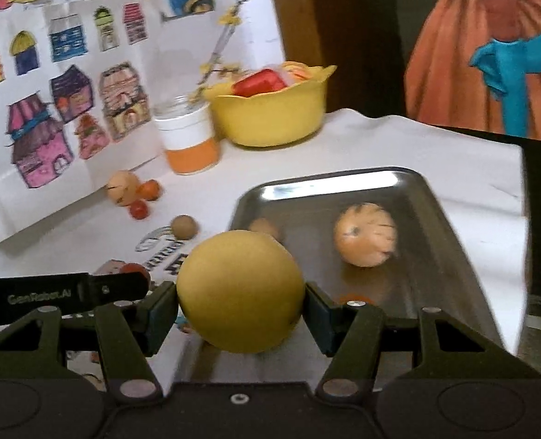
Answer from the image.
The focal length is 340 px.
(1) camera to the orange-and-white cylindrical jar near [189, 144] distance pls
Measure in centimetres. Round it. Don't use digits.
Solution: Forty-eight centimetres
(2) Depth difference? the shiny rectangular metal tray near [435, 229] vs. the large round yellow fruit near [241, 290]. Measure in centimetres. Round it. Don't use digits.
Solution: Seventeen centimetres
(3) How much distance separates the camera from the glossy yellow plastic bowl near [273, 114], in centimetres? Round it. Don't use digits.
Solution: Forty-eight centimetres
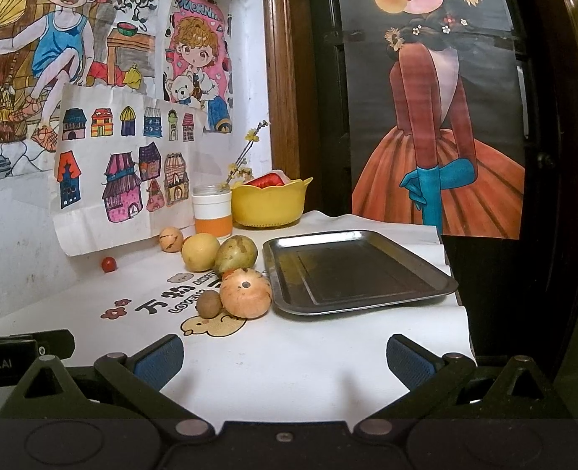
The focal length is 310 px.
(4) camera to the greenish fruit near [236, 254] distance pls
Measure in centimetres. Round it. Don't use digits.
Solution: Forty centimetres
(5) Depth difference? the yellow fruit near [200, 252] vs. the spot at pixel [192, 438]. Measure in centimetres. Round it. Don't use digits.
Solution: Thirty-eight centimetres
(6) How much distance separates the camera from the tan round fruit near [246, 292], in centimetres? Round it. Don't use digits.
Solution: Twenty-nine centimetres
